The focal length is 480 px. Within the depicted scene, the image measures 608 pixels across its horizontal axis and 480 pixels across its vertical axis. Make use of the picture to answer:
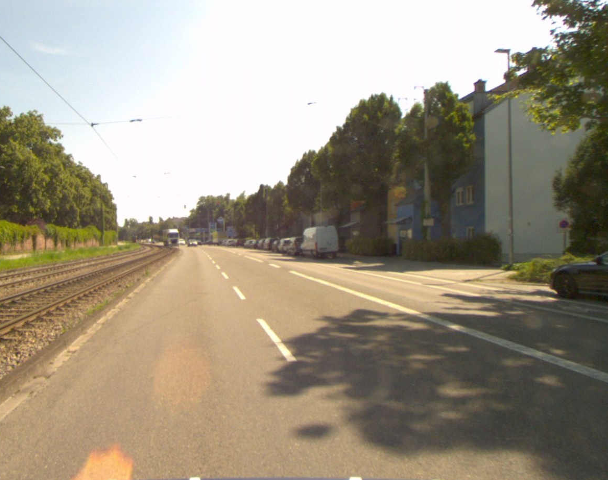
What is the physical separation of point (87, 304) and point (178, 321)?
12.3ft

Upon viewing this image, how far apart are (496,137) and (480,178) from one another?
262 cm

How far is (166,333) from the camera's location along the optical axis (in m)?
8.00

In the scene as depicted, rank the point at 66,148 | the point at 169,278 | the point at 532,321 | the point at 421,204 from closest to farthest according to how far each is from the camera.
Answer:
1. the point at 532,321
2. the point at 169,278
3. the point at 421,204
4. the point at 66,148

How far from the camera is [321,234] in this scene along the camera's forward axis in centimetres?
3993

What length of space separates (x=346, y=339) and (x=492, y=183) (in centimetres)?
2730

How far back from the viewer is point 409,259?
112 feet

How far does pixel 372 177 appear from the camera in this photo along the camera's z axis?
138 ft

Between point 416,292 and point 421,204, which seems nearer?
point 416,292

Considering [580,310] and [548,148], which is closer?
[580,310]

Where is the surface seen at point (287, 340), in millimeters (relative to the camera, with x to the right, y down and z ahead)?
(-340, 1607, 7695)

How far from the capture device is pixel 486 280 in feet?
66.7

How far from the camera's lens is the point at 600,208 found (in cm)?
2166

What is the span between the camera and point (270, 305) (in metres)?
11.5

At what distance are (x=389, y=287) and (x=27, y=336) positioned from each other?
1147 cm

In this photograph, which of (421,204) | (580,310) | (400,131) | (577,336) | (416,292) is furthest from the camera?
(421,204)

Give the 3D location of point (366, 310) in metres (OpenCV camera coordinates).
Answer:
(1.20, 1.54, 10.94)

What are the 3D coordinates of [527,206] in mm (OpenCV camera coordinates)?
(12990, -2058, 33148)

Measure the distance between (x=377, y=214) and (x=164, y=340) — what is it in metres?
41.0

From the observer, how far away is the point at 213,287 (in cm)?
1540

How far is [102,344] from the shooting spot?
278 inches

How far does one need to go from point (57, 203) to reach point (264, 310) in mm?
53800

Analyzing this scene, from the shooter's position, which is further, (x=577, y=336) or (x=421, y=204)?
(x=421, y=204)
